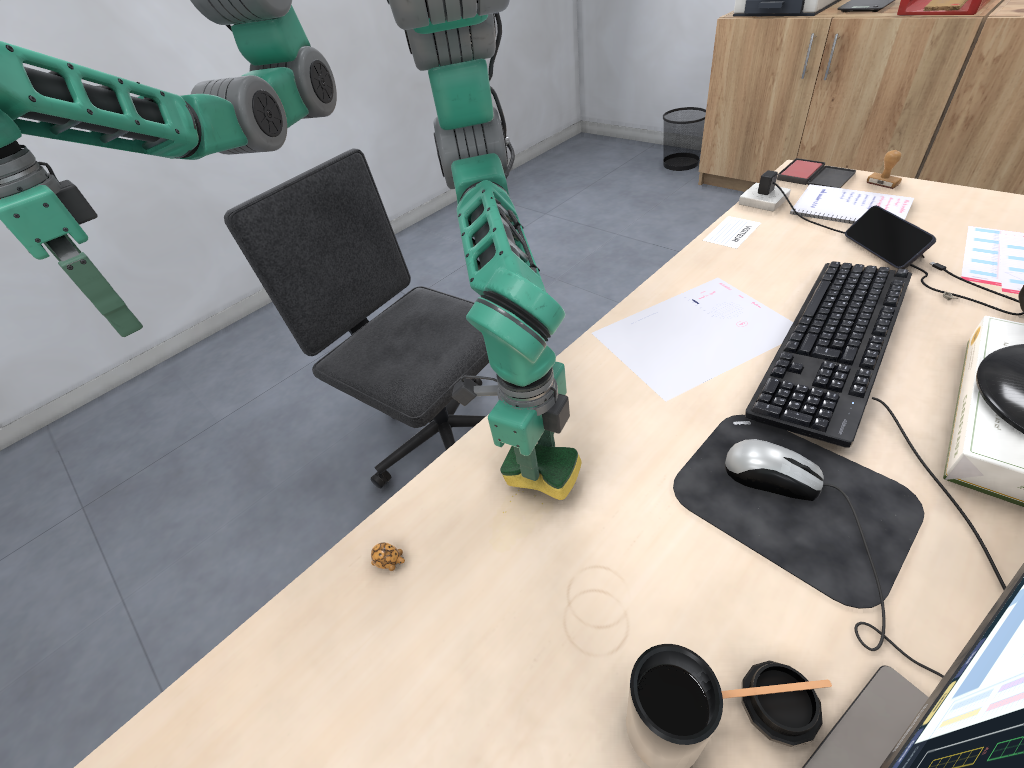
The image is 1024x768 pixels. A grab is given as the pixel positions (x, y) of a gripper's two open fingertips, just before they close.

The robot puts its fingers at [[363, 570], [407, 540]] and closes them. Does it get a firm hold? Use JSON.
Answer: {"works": true}

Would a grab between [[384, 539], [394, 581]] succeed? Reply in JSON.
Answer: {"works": true}

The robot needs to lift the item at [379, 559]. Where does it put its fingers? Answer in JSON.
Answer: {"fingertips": [[361, 574], [413, 543]]}

